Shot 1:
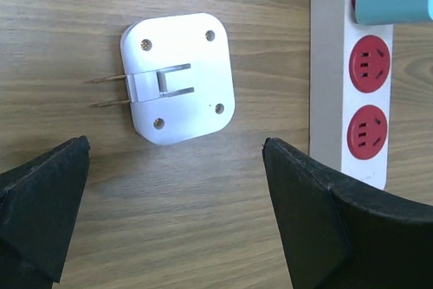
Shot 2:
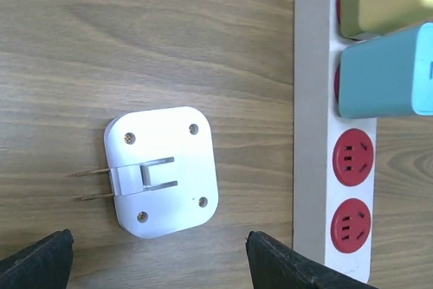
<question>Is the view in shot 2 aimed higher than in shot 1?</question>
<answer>Yes.</answer>
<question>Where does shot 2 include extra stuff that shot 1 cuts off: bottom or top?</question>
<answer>Top.</answer>
